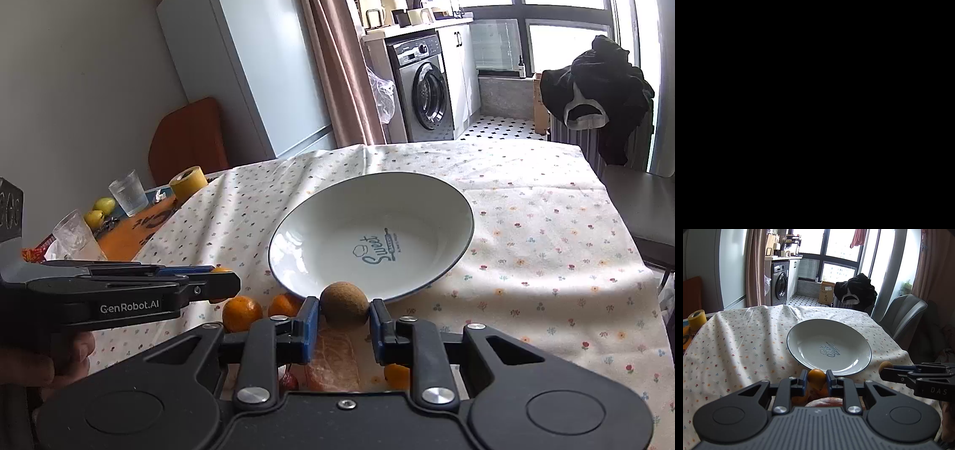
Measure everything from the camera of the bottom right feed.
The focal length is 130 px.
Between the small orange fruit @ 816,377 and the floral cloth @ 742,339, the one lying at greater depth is the floral cloth.
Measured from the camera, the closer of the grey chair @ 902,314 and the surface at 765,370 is the surface at 765,370.
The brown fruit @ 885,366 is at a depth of 17.1 centimetres.
